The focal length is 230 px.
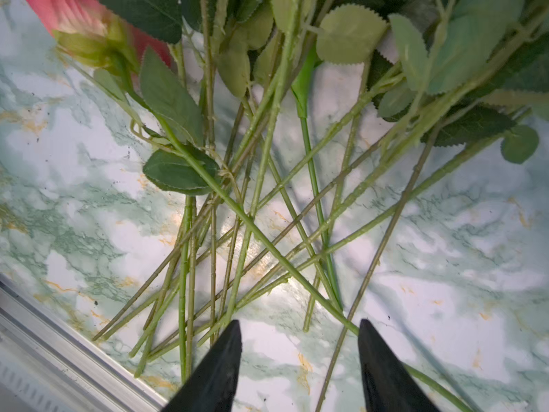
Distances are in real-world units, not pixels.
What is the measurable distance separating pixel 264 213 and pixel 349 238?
2.98 inches

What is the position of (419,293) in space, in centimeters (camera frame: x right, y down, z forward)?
(12.7, 7.1, 19.3)

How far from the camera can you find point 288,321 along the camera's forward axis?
221 millimetres

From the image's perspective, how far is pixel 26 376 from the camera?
11.76 inches

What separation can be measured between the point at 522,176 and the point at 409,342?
158mm

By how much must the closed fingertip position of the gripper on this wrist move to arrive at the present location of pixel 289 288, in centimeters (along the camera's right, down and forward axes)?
(0.7, 2.2, 12.0)

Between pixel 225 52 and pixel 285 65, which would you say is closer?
pixel 285 65

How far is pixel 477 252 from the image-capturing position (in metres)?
0.18

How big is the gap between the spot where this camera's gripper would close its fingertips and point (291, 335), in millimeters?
144

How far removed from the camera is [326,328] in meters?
0.21

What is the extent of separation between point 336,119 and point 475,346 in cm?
22.0

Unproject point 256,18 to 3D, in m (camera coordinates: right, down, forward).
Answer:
(-0.012, -0.128, 0.168)

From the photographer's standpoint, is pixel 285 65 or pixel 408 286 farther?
pixel 408 286

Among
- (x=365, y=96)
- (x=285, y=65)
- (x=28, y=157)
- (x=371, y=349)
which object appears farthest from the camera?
(x=28, y=157)

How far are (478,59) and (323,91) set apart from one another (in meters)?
0.10

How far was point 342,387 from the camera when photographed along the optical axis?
8.65 inches

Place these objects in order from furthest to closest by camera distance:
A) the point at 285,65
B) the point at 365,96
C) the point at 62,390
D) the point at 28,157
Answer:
the point at 62,390 → the point at 28,157 → the point at 365,96 → the point at 285,65

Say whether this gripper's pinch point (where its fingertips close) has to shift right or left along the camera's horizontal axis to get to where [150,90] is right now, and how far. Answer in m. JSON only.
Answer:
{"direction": "left", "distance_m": 0.085}

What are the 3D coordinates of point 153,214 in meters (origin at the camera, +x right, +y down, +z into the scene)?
(-0.115, 0.007, 0.233)

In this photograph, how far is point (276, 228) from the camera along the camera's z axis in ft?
0.68

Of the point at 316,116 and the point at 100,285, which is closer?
the point at 316,116

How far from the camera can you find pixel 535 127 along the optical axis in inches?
6.21

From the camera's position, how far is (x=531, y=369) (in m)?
0.18

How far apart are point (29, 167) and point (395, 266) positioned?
1.204ft

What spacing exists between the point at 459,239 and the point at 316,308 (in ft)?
0.44

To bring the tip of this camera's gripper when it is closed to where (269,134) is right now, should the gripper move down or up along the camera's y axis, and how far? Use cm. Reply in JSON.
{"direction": "up", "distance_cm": 9.2}

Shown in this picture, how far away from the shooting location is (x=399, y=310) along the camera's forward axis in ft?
0.65
